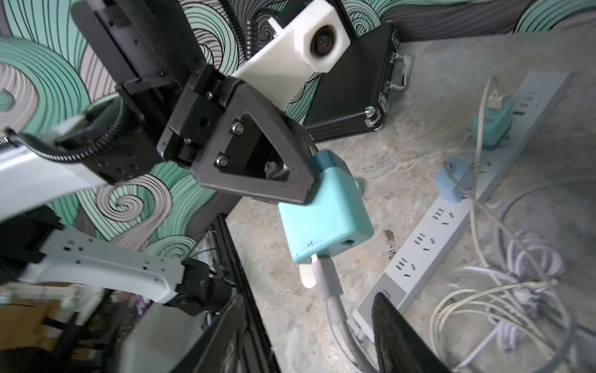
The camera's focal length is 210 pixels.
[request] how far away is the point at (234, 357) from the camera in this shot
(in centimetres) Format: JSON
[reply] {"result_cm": 8.9}
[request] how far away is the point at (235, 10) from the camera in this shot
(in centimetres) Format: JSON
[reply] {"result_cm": 56.5}
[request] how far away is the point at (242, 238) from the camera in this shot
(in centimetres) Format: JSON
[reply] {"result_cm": 61.3}
